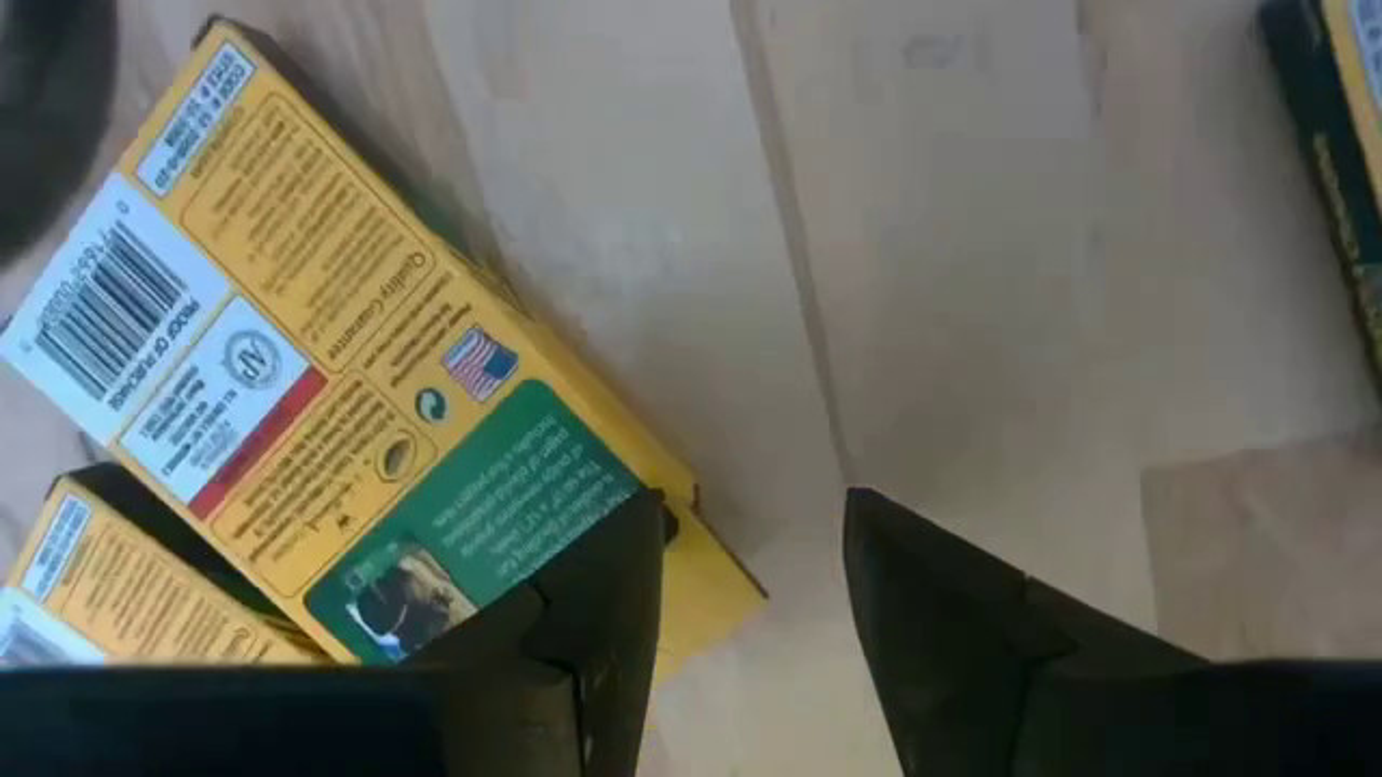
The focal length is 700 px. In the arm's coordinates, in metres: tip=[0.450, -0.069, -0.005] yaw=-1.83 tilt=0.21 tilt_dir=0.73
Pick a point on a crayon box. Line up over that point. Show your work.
Crayon box: at (346, 467)
Going straight down, the gripper lands at: (762, 509)
Gap right in the image ≈ -0.062 m
Gap up in the image ≈ 0.010 m
Image right, in the arm's axes = (cos(yaw), sin(yaw)) = (cos(-1.83), sin(-1.83)) = (-0.256, -0.967)
Image up, in the arm's axes = (-sin(yaw), cos(yaw)) = (0.967, -0.256)
Move = gap right × image right + gap up × image up = -0.062 × (-0.256, -0.967) + 0.010 × (0.967, -0.256) = (0.026, 0.057) m
New position = tip + move = (0.450, -0.069) + (0.026, 0.057) = (0.476, -0.012) m
Length of the move = √(0.026² + 0.057²) = 0.063 m
Lined up before moving (within 0.02 m)? 0.063 ≥ 0.02, so no
